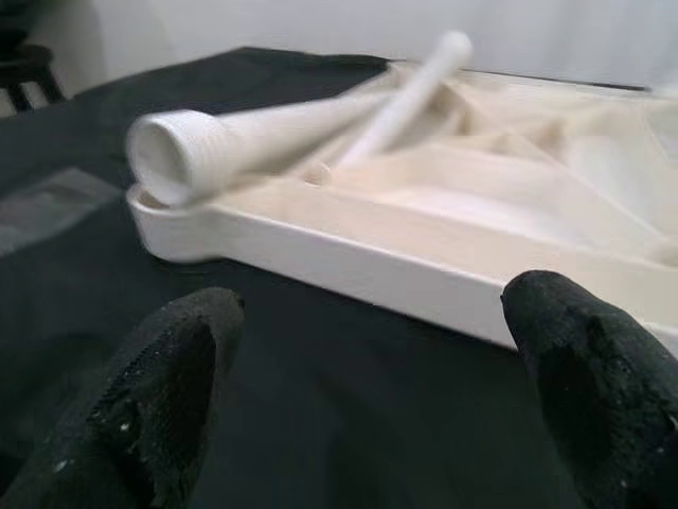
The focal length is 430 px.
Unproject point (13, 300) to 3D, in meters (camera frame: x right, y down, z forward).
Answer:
(-0.161, 0.023, 0.210)

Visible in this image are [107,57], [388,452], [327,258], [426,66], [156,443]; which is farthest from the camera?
[107,57]

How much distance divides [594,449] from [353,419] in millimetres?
105

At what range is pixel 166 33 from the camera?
875 mm

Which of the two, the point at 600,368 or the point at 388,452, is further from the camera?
the point at 388,452

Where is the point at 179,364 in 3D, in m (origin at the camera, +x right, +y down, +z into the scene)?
(-0.026, 0.018, 0.070)

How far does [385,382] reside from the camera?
17.6 cm

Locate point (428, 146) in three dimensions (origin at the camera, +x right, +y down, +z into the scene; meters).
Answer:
(0.069, -0.082, 0.331)

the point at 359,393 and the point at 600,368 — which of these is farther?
the point at 359,393

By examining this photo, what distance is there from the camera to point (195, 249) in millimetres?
236

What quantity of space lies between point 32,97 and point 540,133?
1.039m

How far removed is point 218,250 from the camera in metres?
0.237

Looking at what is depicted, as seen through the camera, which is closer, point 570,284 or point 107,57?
point 570,284

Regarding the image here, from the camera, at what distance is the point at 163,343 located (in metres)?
0.070

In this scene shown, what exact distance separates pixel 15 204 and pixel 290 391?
0.816ft

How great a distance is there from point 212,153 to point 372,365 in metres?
0.137

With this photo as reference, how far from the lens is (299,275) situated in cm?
22.2

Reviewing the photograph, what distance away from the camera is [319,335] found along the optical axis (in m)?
0.196

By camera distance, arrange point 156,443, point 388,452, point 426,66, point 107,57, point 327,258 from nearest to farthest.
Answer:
point 156,443 → point 388,452 → point 327,258 → point 426,66 → point 107,57

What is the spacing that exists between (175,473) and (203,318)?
2.5cm

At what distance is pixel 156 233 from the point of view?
0.232 metres

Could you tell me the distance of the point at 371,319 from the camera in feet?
0.671

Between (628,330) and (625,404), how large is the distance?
0.46 inches
